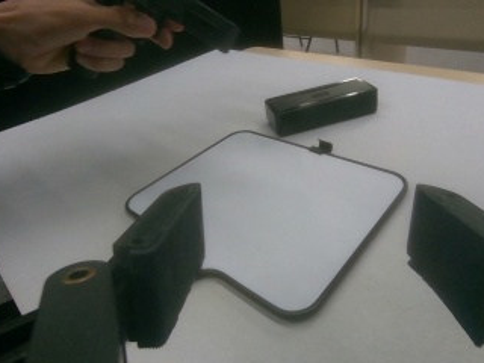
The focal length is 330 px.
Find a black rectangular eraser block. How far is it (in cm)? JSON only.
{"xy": [321, 106], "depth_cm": 36.5}
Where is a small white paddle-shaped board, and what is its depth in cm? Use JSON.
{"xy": [274, 207], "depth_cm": 26.7}
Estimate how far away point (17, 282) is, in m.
0.241
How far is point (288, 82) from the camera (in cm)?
49.4
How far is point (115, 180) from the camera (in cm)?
33.5
